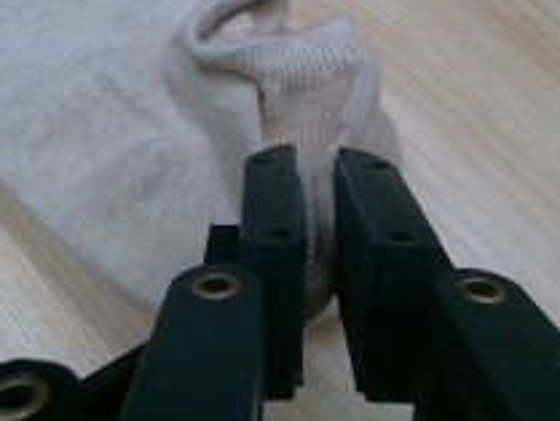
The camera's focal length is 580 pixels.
Estimate how far from the lens the spot at [486, 172] is. (in mm) Tell me briefly. 149 mm, roughly.
How far away does the spot at [435, 116] sit from the point where this was shot in mm? Tell me briefly. Somewhere near 156 mm.
Depth estimate for the spot at [196, 199], please. (in mm) Tell me briefly. Approximately 107 mm.
Depth to the spot at [231, 339], please. (in mm) Tell me briefly. Looks like 63 mm.
Estimate the distance that separates the spot at [22, 138] and the spot at [231, 339]. (in mm) Tell me briefly. roughly 78 mm
What's the camera depth reading for the spot at [62, 183] in mm? Tell me briefly. Looks like 112 mm.
How far does the spot at [33, 186] lie from the point of view of this shot in mm? Tell me briefly. That's 113 mm.
What's the length of the vector from the spot at [196, 199] to the spot at [435, 116] in mm? Tell me briefly. Just about 79 mm.
